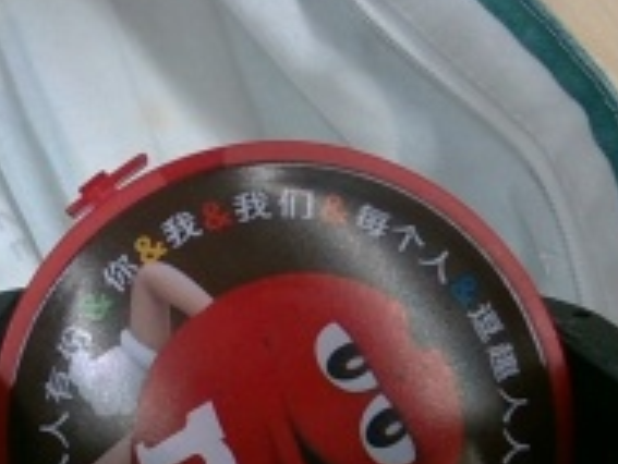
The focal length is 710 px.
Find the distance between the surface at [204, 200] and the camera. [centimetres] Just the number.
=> 7.4
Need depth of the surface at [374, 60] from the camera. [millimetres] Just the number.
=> 200
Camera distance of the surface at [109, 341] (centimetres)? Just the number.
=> 7.2
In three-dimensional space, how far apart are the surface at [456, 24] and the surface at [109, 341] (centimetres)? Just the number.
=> 13.7
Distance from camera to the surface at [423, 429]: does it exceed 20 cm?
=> nope
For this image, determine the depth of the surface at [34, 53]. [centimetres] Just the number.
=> 24.2
